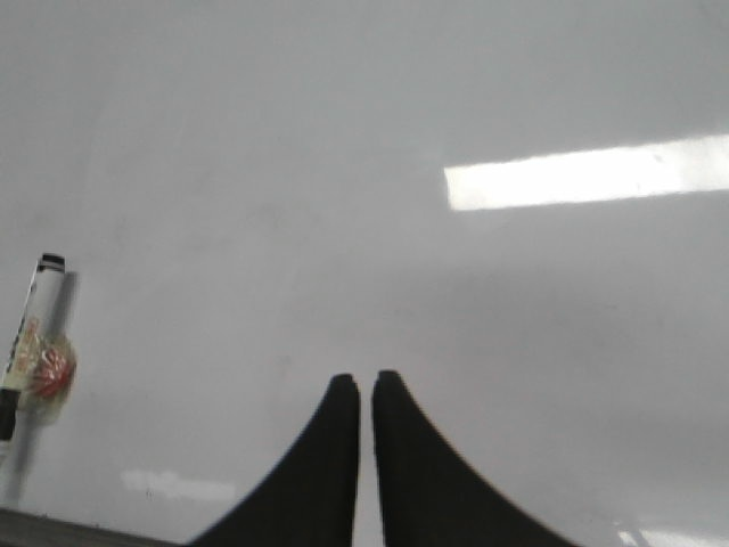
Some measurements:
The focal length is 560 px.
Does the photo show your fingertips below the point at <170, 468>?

no

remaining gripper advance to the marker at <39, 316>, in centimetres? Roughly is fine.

about 21 cm

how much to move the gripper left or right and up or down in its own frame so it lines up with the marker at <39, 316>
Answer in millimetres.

197 mm to the left and 80 mm down

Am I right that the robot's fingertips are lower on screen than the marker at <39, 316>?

yes

